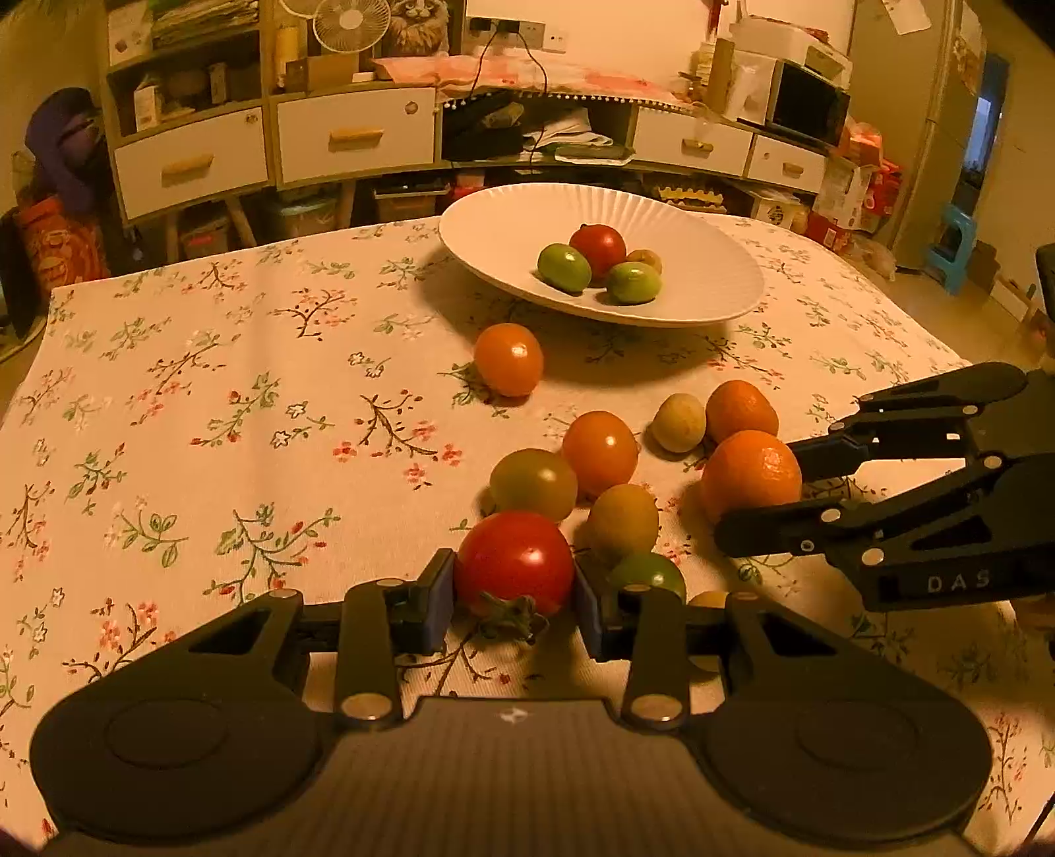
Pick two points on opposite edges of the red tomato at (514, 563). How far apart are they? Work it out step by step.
Physical size: about 3.4 cm
Opposite edges: (455, 563), (572, 563)
Size in the image = 572 - 455 = 117 px
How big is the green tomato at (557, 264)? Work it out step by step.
Physical size: about 3.5 cm
Opposite edges: (539, 255), (590, 280)
Size in the image = sqrt((590 - 539)^2 + (280 - 255)^2) = 57 px
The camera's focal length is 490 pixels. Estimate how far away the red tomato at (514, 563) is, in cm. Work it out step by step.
Distance = focal length * physical size / size in the image = 490 * 3.4 / 117 = 14.2 cm
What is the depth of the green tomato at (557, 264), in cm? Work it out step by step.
Distance = focal length * physical size / size in the image = 490 * 3.5 / 57 = 30.1 cm
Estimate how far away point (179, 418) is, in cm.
20.1
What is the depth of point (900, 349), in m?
0.312
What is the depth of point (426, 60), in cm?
89.0
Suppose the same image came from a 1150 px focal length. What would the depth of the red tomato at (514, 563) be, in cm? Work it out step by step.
Distance = focal length * physical size / size in the image = 1150 * 3.4 / 117 = 33.4 cm
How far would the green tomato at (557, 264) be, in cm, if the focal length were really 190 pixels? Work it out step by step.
Distance = focal length * physical size / size in the image = 190 * 3.5 / 57 = 11.7 cm
